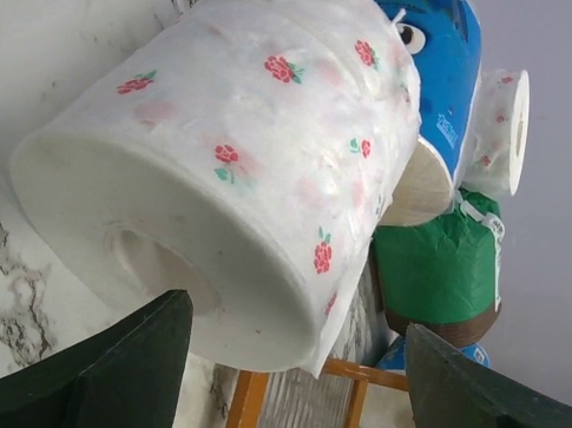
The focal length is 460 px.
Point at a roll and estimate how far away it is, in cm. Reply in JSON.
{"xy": [227, 169], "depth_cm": 11.6}
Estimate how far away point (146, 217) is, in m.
0.128
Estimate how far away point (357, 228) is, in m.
0.152
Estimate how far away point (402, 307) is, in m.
0.434
